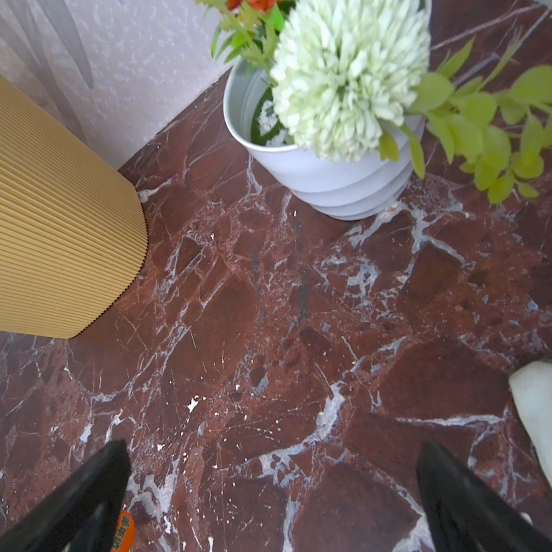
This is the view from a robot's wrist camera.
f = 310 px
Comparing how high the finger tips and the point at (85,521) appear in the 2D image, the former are higher.
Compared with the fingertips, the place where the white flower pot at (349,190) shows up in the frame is higher.
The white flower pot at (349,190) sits 16 cm from the gripper's fingertips.
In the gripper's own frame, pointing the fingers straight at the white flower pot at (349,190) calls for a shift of 6 cm right and 4 cm up.
